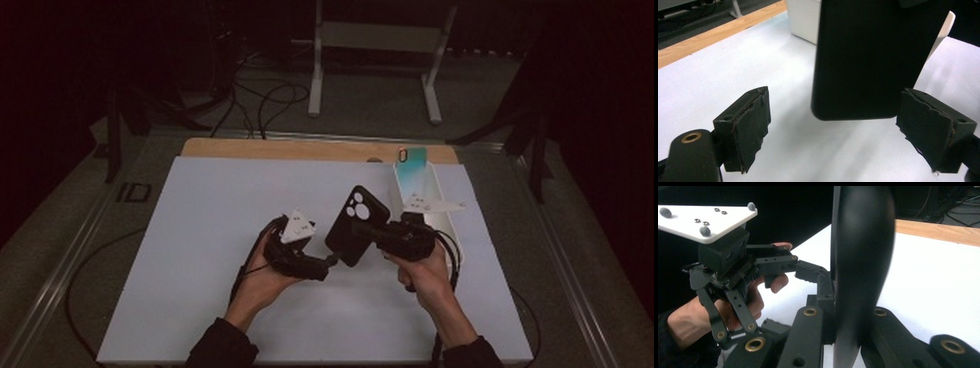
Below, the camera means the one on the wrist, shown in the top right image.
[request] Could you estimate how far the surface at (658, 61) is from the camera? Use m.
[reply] The camera is 0.326 metres from the surface at (658, 61).
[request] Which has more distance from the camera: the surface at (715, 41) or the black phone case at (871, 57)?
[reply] The surface at (715, 41) lies farther out.
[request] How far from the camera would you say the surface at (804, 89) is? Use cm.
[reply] I'd estimate 26.6 centimetres.
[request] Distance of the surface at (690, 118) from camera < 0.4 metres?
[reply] yes
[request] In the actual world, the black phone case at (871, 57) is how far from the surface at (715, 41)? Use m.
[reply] Straight line: 0.391 metres.
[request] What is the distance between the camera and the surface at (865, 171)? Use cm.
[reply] 18.9 centimetres.
